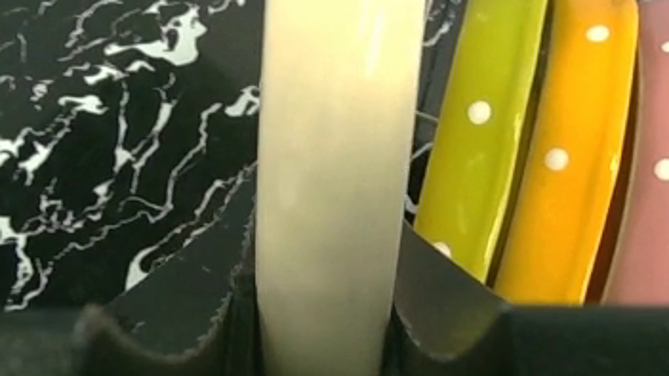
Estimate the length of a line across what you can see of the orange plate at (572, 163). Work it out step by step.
Actual size ≈ 2.6 cm
Opposite edges: (533, 124), (621, 141)
Size in pixels = sqrt((621 - 533)^2 + (141 - 124)^2) = 90 px
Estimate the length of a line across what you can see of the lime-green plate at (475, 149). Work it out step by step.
Actual size ≈ 2.5 cm
Opposite edges: (447, 92), (528, 111)
Size in pixels = sqrt((528 - 447)^2 + (111 - 92)^2) = 83 px
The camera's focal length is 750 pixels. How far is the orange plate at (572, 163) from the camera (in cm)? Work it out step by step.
Depth = focal length * actual size / size in pixels = 750 * 2.6 / 90 = 21.7 cm
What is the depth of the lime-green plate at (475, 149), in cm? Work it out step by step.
Depth = focal length * actual size / size in pixels = 750 * 2.5 / 83 = 22.6 cm
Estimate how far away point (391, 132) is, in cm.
7.8
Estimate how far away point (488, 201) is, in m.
0.218
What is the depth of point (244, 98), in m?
0.415
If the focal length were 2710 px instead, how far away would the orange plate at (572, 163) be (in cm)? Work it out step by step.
Depth = focal length * actual size / size in pixels = 2710 * 2.6 / 90 = 78.3 cm
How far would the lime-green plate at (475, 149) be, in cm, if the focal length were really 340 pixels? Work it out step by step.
Depth = focal length * actual size / size in pixels = 340 * 2.5 / 83 = 10.2 cm
